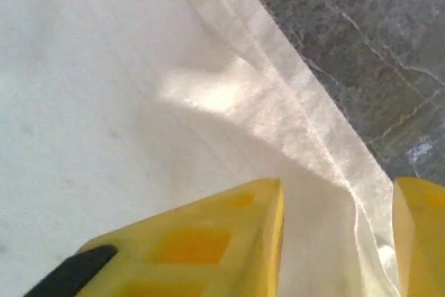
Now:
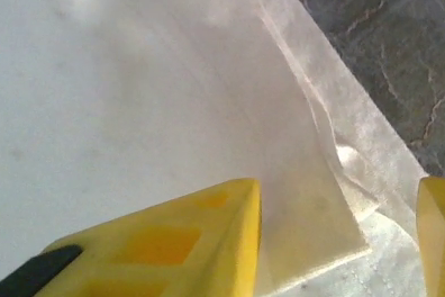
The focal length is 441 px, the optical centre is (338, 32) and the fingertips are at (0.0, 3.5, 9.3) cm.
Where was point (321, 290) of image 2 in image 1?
out of view
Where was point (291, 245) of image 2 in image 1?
out of view
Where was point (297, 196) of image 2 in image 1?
[322, 283]
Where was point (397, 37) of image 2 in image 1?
[428, 140]
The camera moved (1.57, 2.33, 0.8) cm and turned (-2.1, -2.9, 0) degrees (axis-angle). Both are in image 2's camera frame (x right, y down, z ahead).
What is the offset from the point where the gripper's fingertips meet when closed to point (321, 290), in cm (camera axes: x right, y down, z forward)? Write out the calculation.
In image 1: out of view, so can't triangulate
Estimated depth ≈ 12.7 cm
Right of the camera = (x - centre x) * depth / focal length = (321 - 338) * 12.7 / 441 = -0.5 cm
Down from the camera = (y - centre y) * depth / focal length = (290 - 32) * 12.7 / 441 = 7.4 cm
From the fingertips = (right, down, depth) - fingertips = (-0.5, 7.4, 12.7) - (0.0, 3.5, 9.3) = (-0.5, 3.9, 3.4) cm
Would the fingertips close on that exact spot? no
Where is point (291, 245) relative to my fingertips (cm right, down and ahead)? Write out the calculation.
In image 1: out of view, so can't triangulate
Estimated depth ≈ 10.8 cm
Right of the camera = (x - centre x) * depth / focal length = (291 - 338) * 10.8 / 441 = -1.2 cm
Down from the camera = (y - centre y) * depth / focal length = (245 - 32) * 10.8 / 441 = 5.2 cm
From the fingertips = (right, down, depth) - fingertips = (-1.2, 5.2, 10.8) - (0.0, 3.5, 9.3) = (-1.2, 1.7, 1.5) cm
Would the fingertips close on that exact spot? no
